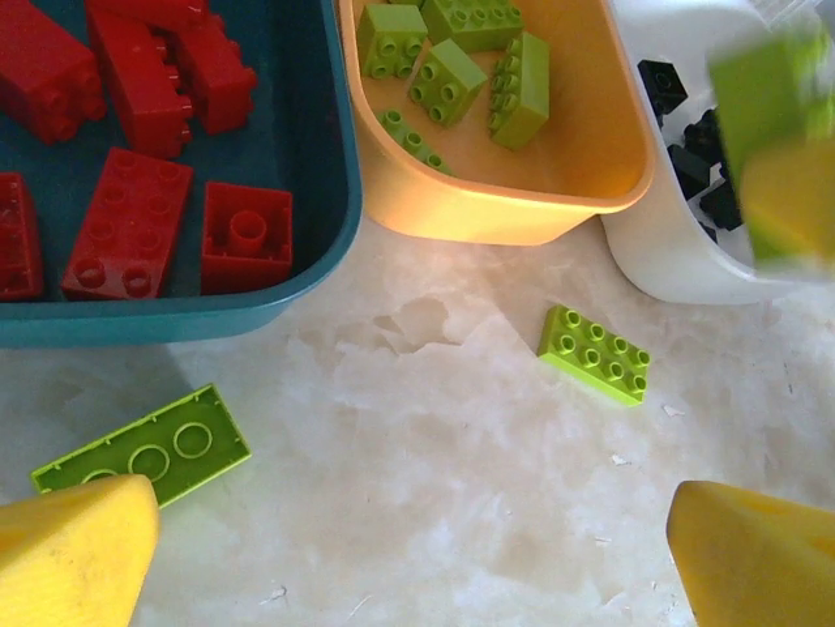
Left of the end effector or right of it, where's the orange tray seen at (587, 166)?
right
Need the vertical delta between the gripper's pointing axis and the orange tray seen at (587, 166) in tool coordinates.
up by 0.8 in
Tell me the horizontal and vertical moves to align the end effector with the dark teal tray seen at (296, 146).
left by 2.2 in; up by 1.5 in
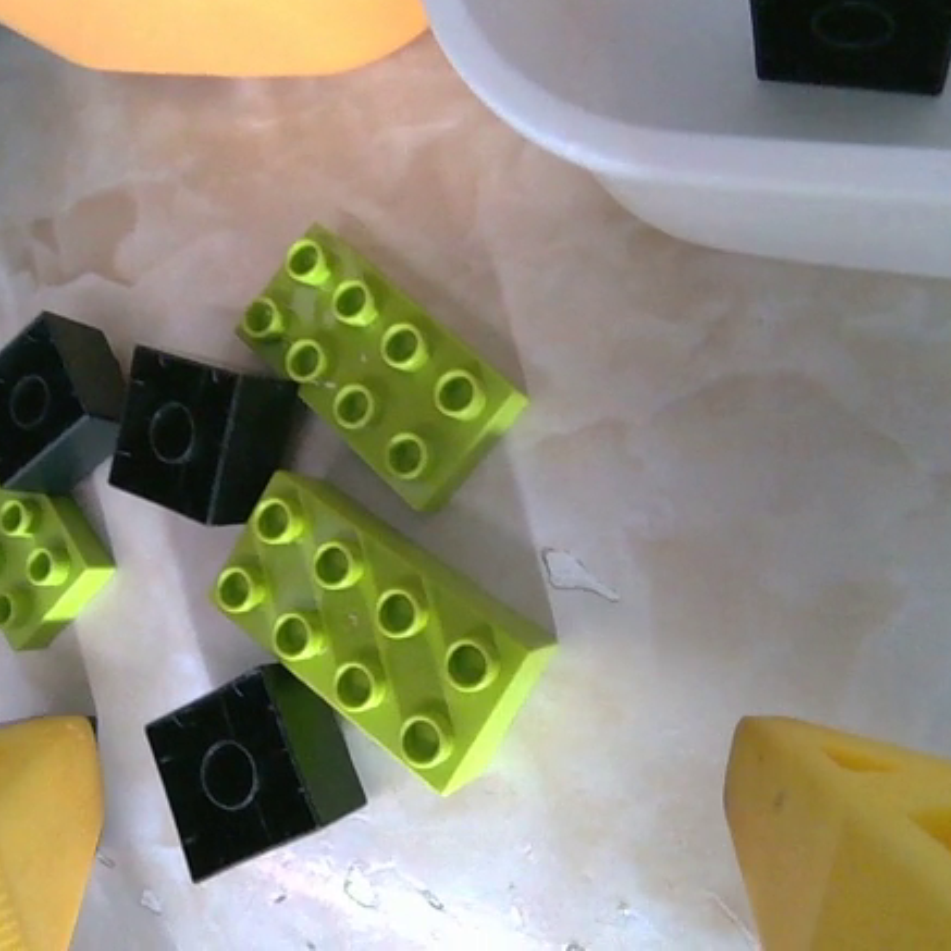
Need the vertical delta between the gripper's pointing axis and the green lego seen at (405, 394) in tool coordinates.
up by 0.2 in
